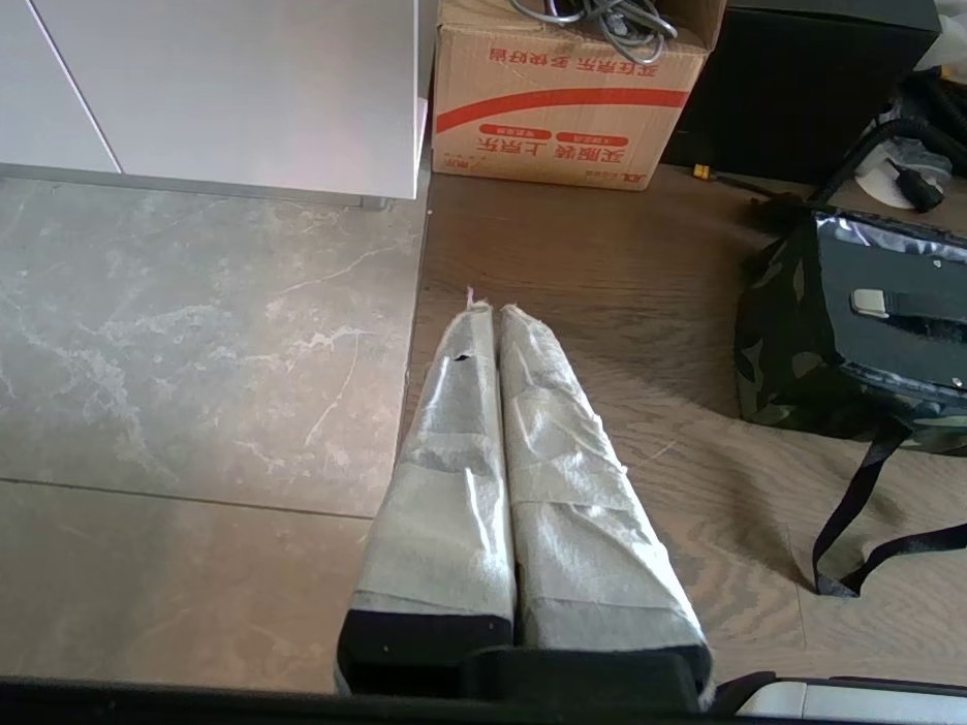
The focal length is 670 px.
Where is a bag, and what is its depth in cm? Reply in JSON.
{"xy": [786, 344], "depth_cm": 73.6}
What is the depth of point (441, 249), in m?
0.917
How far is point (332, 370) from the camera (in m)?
0.821
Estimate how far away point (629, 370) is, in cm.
83.7
